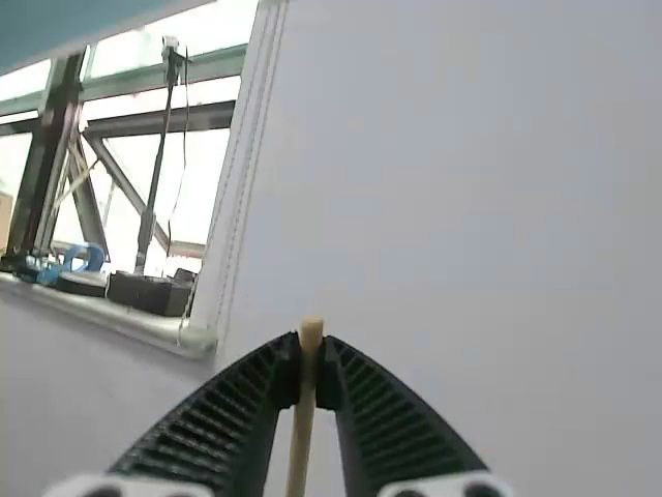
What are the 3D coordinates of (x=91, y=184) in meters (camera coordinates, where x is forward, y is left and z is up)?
(1.028, 0.510, 0.129)

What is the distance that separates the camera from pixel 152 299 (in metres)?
0.69

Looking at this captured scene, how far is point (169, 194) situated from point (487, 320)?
62.9cm

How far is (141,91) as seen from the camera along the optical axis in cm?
97.1

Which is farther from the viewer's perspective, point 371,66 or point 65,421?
point 65,421

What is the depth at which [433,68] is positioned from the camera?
480 millimetres

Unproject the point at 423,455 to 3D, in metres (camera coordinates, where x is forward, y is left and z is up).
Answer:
(0.083, -0.017, -0.037)

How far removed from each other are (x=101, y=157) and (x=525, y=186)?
909 millimetres

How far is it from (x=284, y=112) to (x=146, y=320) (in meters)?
0.34

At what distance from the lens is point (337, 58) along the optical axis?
1.800 ft

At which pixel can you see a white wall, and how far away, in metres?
(465, 207), 0.442 metres

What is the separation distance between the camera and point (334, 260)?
510 mm

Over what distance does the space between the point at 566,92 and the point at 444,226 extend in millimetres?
154

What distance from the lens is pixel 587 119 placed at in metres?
0.40

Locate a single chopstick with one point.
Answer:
[301,446]

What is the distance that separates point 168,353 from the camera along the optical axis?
621mm

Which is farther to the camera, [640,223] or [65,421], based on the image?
[65,421]

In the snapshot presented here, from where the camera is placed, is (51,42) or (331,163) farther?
(51,42)

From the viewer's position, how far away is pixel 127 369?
670 millimetres
